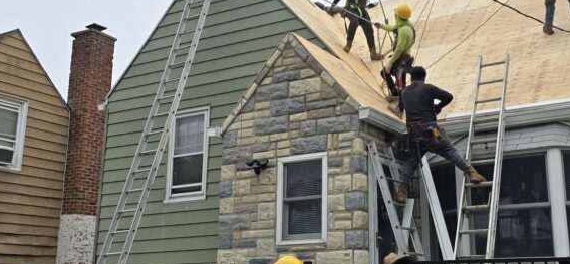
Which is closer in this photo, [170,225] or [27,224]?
[170,225]

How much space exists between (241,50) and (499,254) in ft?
18.3

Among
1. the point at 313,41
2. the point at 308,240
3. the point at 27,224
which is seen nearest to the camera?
the point at 308,240

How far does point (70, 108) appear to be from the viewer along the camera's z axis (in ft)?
52.3

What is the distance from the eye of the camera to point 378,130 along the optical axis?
333 inches

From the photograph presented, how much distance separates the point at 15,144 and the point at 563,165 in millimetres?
11096

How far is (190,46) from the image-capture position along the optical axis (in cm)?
1095

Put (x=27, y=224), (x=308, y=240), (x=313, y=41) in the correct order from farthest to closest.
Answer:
(x=27, y=224) → (x=313, y=41) → (x=308, y=240)

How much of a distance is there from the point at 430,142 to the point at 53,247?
1000 centimetres

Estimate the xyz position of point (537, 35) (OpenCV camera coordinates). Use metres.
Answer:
(3.65, -1.40, 9.82)

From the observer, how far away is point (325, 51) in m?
9.71

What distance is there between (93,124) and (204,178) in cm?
568

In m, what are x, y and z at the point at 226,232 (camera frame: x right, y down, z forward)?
(-0.72, 1.24, 8.85)

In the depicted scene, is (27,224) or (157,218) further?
(27,224)

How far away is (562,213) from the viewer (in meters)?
7.62

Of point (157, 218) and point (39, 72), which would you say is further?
point (39, 72)

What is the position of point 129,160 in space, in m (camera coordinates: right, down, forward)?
(-2.66, 0.48, 12.47)

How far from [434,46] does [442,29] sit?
0.63m

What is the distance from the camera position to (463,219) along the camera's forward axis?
7.28 meters

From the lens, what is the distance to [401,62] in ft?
29.8

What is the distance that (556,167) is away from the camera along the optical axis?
7.73 m

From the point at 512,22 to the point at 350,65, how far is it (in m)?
2.72

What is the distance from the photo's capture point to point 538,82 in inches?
335
